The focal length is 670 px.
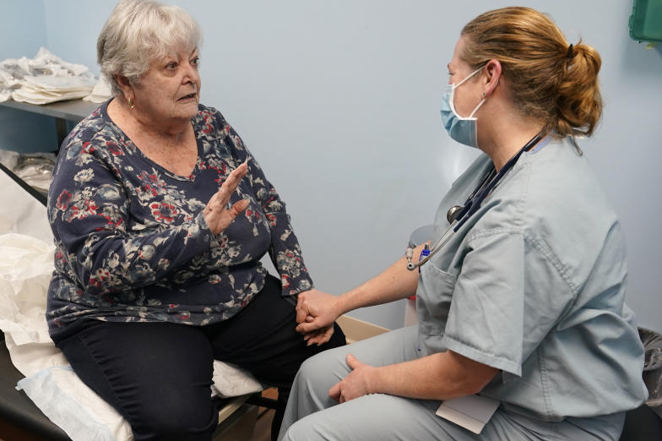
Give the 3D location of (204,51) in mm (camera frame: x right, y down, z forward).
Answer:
(-453, -606, 2420)

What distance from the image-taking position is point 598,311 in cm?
108

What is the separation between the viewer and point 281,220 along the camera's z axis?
1.76 m

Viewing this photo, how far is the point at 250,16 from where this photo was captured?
2.29m

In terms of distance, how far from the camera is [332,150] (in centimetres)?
227

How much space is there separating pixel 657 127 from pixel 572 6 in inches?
15.1

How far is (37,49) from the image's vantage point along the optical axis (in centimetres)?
276

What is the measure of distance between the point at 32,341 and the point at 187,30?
777 mm

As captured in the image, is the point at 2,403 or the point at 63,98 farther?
the point at 63,98

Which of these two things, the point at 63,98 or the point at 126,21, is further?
the point at 63,98

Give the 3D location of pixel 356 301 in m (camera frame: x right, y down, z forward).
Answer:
(0.06, 0.19, 1.60)

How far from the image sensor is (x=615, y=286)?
3.63 feet

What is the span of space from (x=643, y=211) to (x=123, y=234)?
4.50 feet

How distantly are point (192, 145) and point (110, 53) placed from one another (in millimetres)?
278

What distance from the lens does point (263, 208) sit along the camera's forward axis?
1754mm

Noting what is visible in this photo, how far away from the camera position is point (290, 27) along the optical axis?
7.31 feet

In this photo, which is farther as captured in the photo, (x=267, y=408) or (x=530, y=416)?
(x=267, y=408)

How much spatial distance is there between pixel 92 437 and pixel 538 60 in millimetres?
1060

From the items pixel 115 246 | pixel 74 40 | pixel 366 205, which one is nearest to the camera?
pixel 115 246

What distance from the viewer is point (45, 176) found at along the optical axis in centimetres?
257

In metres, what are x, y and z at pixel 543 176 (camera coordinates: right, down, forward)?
(0.34, -0.07, 1.09)

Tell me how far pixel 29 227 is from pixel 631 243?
1784 millimetres

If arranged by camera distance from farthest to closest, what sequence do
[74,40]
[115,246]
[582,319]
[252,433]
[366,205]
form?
[74,40] > [366,205] > [252,433] > [115,246] > [582,319]
